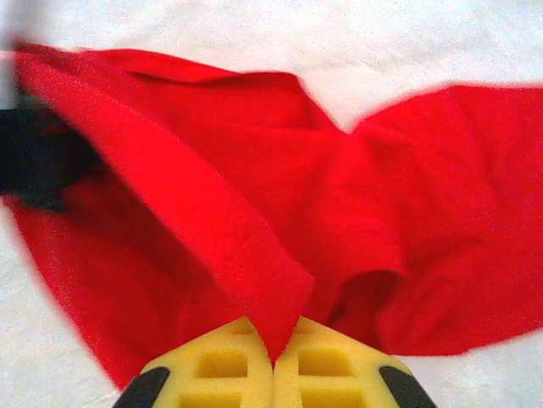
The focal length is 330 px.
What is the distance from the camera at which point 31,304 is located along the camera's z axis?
289 millimetres

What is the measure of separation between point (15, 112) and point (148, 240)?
11.6 cm

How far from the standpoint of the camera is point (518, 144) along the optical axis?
0.758ft

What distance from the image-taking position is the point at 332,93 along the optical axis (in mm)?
276

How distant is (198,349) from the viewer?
7.1cm

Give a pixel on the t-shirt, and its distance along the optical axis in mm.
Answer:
(398,213), 231 mm

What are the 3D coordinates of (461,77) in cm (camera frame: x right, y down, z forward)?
(14.9, -9.8, 25.5)

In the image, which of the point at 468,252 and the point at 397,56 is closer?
the point at 468,252

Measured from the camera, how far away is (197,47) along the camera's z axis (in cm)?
32.1

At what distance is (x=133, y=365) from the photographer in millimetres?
223

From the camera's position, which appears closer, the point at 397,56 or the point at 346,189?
the point at 346,189

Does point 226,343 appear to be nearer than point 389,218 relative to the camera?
Yes

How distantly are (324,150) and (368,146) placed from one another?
0.108 ft

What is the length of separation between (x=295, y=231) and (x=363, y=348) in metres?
0.169

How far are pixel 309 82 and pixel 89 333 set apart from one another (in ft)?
0.836

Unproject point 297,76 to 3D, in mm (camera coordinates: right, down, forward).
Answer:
(26, -110, 285)

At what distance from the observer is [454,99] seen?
250mm

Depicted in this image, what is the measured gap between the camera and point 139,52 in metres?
0.327
